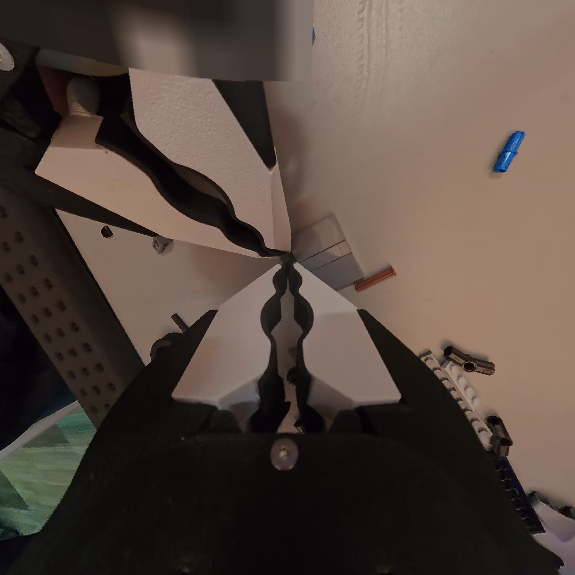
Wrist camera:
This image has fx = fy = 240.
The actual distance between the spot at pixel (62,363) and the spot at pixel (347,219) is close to 30 cm.
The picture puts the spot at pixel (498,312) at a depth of 13 cm.
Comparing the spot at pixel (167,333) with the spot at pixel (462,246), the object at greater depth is the spot at pixel (167,333).
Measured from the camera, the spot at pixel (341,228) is 14 cm away.
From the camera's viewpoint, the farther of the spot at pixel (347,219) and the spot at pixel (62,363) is the spot at pixel (62,363).
